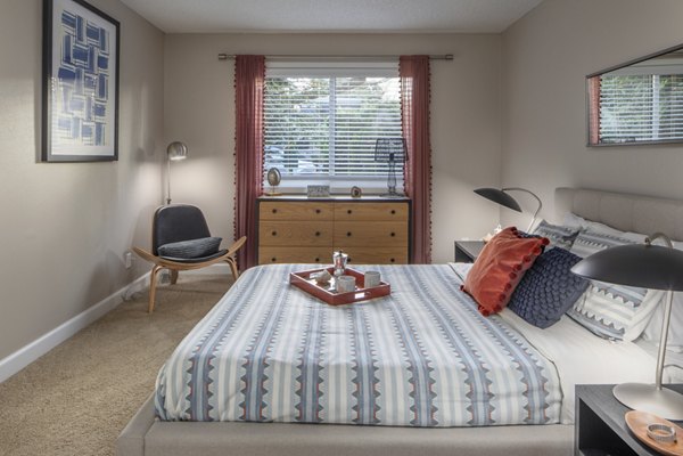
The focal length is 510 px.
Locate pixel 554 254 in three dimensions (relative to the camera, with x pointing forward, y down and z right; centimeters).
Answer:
(221, 12, 92)

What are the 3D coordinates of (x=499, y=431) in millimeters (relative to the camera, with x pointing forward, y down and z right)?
(1672, 664, 515)

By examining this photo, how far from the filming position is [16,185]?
2928mm

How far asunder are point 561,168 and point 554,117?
0.42 metres

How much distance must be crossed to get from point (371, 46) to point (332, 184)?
1.45 meters

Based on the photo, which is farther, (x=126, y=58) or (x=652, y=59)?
(x=126, y=58)

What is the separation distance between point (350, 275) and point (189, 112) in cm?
316

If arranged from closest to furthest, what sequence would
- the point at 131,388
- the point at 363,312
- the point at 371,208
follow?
the point at 363,312 < the point at 131,388 < the point at 371,208

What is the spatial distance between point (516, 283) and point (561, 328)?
0.30 meters

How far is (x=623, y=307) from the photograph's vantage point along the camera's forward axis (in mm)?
1918

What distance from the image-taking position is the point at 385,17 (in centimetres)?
461

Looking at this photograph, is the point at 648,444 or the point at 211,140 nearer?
the point at 648,444

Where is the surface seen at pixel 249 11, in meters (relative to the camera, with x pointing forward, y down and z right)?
(4.46, -1.88, -0.80)

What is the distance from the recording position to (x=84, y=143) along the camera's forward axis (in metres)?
3.64

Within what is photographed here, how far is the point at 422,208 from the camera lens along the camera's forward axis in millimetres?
5195

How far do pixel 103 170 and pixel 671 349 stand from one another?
382cm

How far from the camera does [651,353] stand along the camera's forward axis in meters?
1.86

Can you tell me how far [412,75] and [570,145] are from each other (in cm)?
199

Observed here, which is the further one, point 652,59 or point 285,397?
point 652,59

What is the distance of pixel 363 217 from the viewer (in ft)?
16.1

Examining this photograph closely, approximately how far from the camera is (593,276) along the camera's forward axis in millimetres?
1314

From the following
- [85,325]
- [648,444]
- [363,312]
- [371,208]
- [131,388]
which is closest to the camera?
[648,444]

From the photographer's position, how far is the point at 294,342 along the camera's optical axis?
190cm
